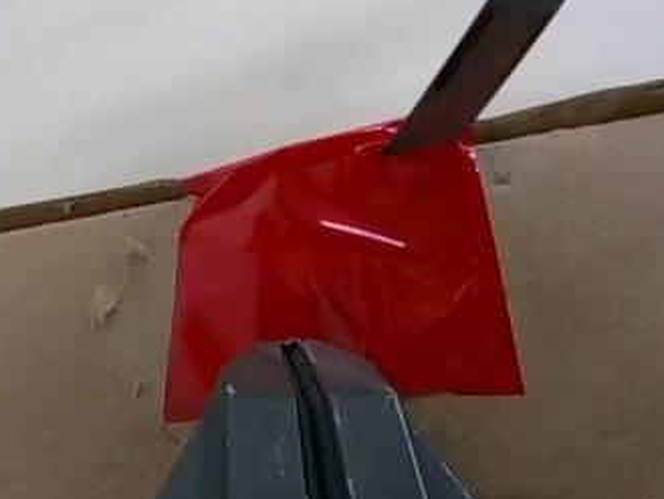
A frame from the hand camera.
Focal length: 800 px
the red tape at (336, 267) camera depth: 11 centimeters
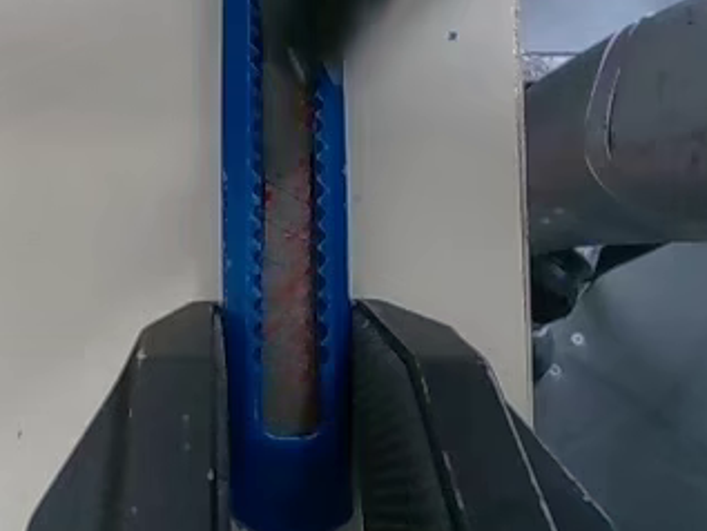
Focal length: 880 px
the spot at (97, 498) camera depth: 6 centimeters
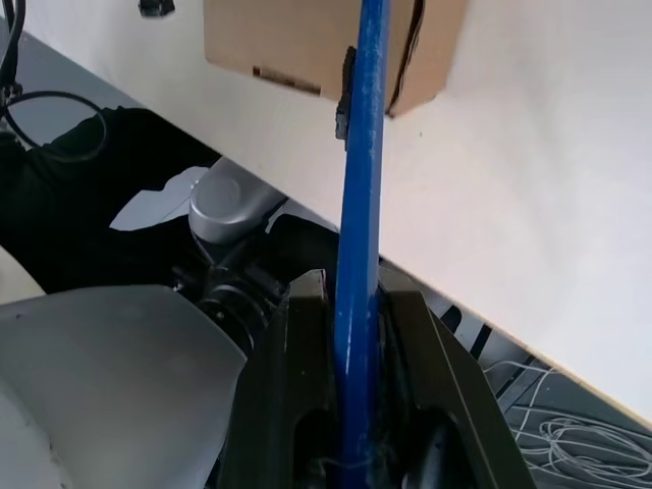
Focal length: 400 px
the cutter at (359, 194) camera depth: 7 centimeters
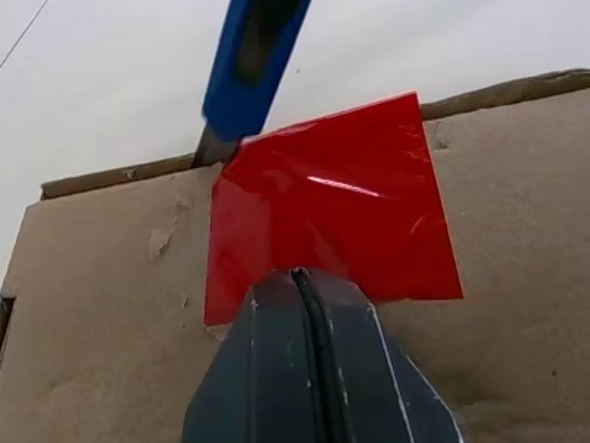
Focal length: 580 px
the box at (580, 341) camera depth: 9 centimeters
